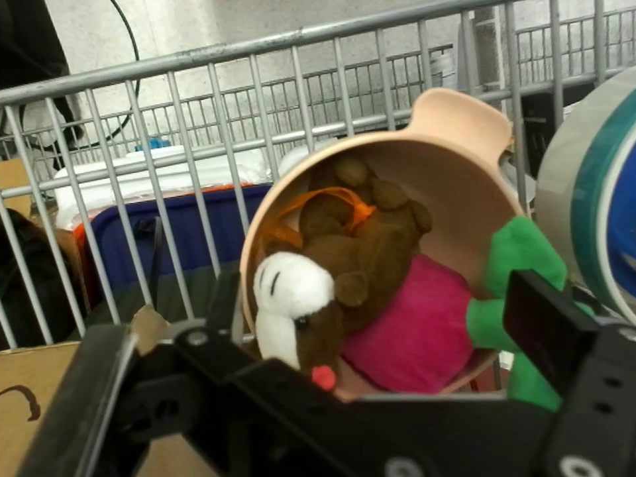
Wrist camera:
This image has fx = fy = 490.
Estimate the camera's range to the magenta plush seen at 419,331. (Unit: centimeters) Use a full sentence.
From the viewpoint of this photo, the magenta plush seen at 419,331 is 20.1 cm away.

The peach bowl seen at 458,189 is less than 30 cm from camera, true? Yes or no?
yes

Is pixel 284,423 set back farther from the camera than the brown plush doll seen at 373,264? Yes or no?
no

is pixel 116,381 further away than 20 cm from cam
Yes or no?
no

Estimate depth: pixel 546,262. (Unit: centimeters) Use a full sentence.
Pixel 546,262 appears at a camera distance of 18.8 cm.

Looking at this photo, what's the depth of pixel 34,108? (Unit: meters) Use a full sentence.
Along the camera's viewing axis, pixel 34,108 is 0.879 m out.

